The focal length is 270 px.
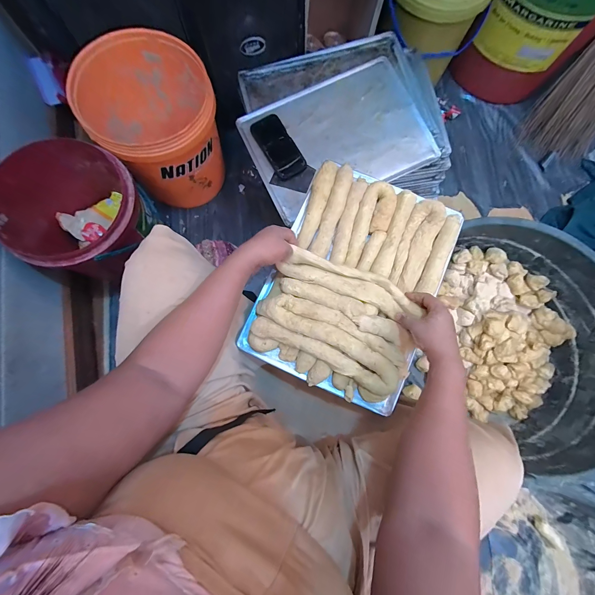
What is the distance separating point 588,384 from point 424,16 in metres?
1.070

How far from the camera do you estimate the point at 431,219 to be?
1.809 ft

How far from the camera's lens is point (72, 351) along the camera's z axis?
722 mm

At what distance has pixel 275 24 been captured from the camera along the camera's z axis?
678mm

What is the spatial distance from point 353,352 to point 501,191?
890 mm

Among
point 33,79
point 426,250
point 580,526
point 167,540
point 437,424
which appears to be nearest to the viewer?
point 167,540

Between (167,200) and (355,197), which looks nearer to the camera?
(355,197)

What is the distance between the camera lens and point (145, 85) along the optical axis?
739mm

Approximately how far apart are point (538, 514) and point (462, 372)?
0.681 m

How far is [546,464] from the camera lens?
60.3cm

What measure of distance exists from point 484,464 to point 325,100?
0.855 m

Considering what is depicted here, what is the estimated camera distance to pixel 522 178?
94.9cm

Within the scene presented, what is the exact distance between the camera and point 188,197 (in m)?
0.808

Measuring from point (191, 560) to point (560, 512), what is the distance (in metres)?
0.932

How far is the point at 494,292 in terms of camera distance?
2.553ft

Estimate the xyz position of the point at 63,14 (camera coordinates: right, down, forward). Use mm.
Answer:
(-492, -595, 570)

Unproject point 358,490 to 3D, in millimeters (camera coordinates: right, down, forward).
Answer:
(94, 298, 420)

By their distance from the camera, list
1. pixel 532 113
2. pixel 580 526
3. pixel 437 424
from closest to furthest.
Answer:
pixel 437 424
pixel 580 526
pixel 532 113

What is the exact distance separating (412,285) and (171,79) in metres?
0.787

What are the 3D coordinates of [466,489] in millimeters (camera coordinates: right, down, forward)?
(195, 221, 312)

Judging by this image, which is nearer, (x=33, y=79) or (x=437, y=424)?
(x=437, y=424)

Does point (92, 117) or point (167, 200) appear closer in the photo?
point (92, 117)

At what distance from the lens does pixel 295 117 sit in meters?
0.703
